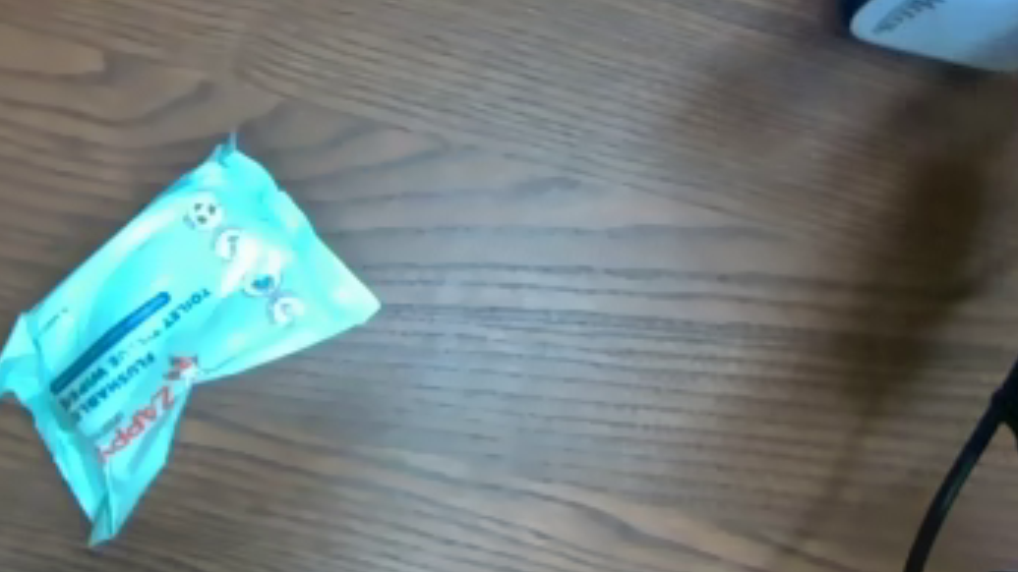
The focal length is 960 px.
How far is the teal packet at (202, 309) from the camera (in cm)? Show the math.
Physical span ≈ 11.8 cm
Opposite edges: (45, 443), (305, 222)
Span in pixels = √((305 - 45)² + (443 - 222)²) = 341 px
Distance = focal length × physical span / span in pixels = 960 × 11.8 / 341 = 33.2 cm
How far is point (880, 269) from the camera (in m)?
0.401
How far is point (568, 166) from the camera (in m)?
0.382
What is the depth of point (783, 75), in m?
0.401
